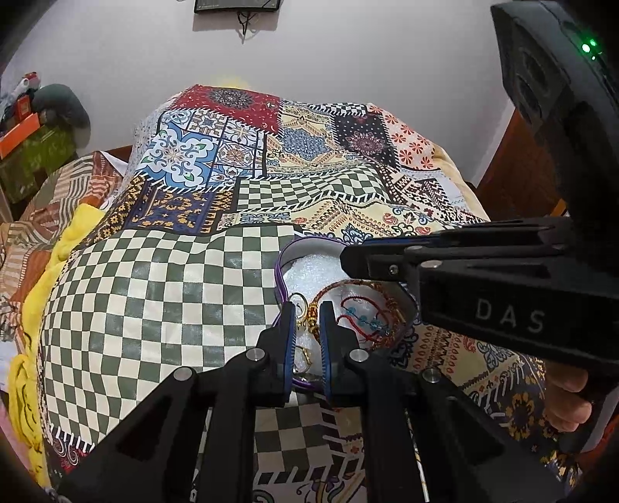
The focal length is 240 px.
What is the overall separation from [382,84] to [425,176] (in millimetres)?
984

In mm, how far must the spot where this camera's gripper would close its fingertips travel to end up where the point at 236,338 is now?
56

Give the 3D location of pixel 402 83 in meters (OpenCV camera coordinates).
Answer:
(0.546, -0.987, 1.081)

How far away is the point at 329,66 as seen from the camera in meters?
0.971

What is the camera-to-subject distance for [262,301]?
0.165 metres

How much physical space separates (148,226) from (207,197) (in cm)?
10.2

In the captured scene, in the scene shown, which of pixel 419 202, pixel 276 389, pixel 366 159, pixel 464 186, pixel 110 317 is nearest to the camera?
pixel 276 389

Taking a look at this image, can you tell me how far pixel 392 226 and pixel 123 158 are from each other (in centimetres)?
79.2

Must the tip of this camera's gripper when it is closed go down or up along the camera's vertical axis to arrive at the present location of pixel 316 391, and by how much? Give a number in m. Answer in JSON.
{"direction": "down", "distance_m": 0.057}

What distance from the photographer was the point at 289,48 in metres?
0.862

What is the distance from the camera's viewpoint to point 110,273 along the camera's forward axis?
0.132m

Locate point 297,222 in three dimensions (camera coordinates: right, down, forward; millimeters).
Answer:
(-12, -26, 223)

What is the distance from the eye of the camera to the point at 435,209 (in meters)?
0.316

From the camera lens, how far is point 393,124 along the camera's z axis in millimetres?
557

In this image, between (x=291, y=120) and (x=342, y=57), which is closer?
(x=291, y=120)

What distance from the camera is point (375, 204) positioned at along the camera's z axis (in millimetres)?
266

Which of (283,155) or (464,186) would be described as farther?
(464,186)

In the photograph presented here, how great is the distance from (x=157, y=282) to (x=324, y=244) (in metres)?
0.125

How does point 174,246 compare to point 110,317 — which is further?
point 174,246

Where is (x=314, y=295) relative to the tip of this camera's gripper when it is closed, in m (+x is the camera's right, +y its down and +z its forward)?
(0.003, -0.005, 0.025)

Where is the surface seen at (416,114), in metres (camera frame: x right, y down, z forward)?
(0.689, -0.878, 1.257)

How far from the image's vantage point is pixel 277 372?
0.072 meters

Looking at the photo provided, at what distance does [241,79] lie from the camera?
0.940m

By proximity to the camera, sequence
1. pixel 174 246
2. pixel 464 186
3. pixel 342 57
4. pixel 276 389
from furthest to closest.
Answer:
pixel 342 57
pixel 464 186
pixel 174 246
pixel 276 389

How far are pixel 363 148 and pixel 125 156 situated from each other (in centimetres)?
71.8

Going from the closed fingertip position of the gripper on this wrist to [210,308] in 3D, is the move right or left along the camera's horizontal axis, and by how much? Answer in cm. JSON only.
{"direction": "left", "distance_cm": 6.8}

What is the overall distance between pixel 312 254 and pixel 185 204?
6.64 inches
